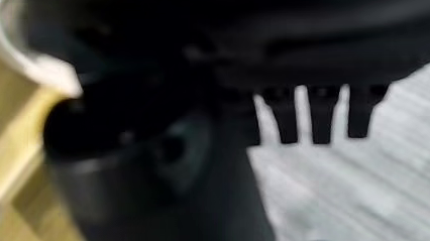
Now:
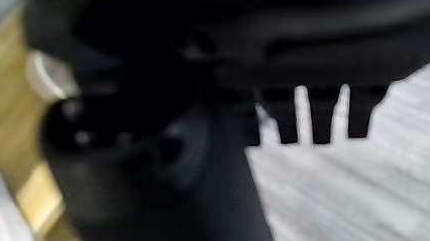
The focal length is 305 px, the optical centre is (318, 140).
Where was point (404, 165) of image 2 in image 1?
[386, 146]
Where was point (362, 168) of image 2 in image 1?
[344, 148]
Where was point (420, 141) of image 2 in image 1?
[404, 122]
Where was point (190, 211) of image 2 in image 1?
on the gripper
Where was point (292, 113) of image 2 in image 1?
on the gripper
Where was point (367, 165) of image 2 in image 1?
[350, 145]
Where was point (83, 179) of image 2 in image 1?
on the gripper
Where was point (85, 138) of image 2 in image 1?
on the gripper
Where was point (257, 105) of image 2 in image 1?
on the gripper
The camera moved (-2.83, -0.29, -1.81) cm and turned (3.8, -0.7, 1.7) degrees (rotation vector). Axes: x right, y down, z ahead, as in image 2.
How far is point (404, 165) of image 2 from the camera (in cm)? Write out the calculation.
In image 1: (386, 146)
Lens distortion: small
Corrected for the turn = (386, 146) rotated by (-3.8, 0.7, -1.7) degrees = (391, 164)
Shift in x = 391 - 404 = -13 px
Pixels from centre = 391 - 318 = 73 px
Depth = (focal length · move right - pixels from centre · move ahead) / shift = (305 · (-2.83) - 73 · (-1.81)) / (-13) = (-863.15 - (-132.13)) / (-13) = -731.02 / (-13) = 56.2 cm
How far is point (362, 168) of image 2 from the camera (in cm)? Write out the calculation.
In image 1: (344, 148)
Lens distortion: small
Corrected for the turn = (344, 148) rotated by (-3.8, 0.7, -1.7) degrees = (348, 167)
Shift in x = 348 - 362 = -14 px
Pixels from centre = 348 - 318 = 30 px
Depth = (focal length · move right - pixels from centre · move ahead) / shift = (305 · (-2.83) - 30 · (-1.81)) / (-14) = (-863.15 - (-54.3)) / (-14) = -808.85 / (-14) = 57.8 cm
